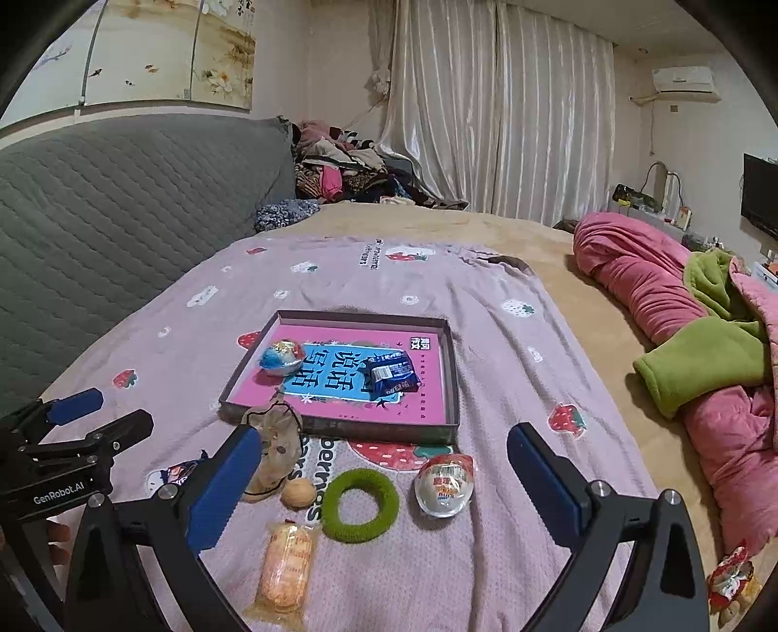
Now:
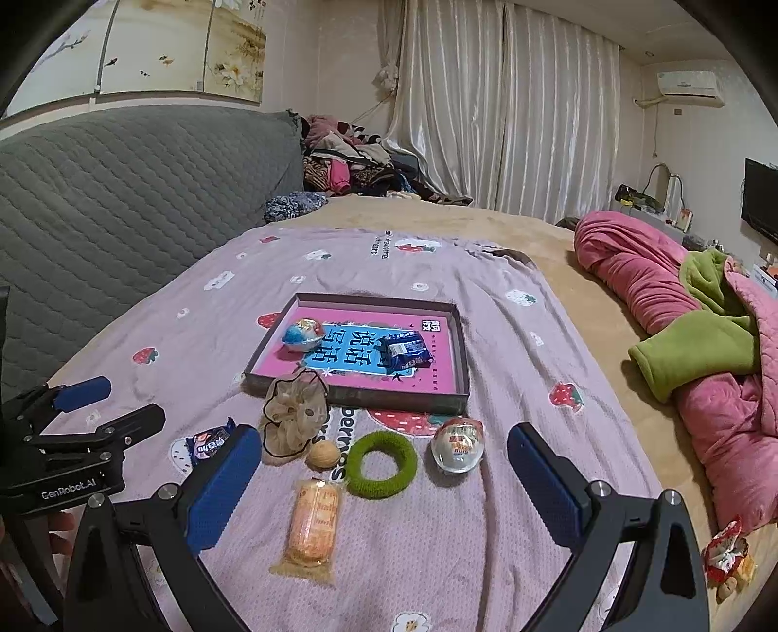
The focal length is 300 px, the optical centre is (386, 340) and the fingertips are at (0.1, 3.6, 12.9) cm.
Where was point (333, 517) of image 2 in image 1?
[306, 565]
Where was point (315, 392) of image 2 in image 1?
[288, 426]
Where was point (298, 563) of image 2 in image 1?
[269, 610]
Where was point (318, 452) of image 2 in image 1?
[292, 491]
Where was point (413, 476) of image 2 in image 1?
[394, 519]
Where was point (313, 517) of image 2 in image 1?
[284, 565]
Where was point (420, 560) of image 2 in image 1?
[400, 609]
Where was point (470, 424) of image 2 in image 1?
[457, 463]
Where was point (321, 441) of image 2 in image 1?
[297, 478]
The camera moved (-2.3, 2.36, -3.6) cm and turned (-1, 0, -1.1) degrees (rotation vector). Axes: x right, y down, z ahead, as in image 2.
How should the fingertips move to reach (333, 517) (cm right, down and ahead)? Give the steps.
Same point in image 1: (306, 565)
Lens distortion: too large to triangulate
Depth by eye ≈ 22.6 cm
Right of the camera ≈ -4.6 cm
Down from the camera ≈ 15.6 cm
Offset = (right, down, depth) - fingertips = (-4.6, 15.6, 22.6) - (0.1, 3.6, 12.9) = (-4.7, 12.0, 9.7) cm
Between the fingers? no
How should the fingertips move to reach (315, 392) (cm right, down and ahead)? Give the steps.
Same point in image 1: (288, 426)
Lens distortion: too large to triangulate
Depth by eye ≈ 32.1 cm
Right of the camera ≈ -7.8 cm
Down from the camera ≈ 5.7 cm
Offset = (right, down, depth) - fingertips = (-7.8, 5.7, 32.1) - (0.1, 3.6, 12.9) = (-7.9, 2.1, 19.2) cm
Between the fingers? no
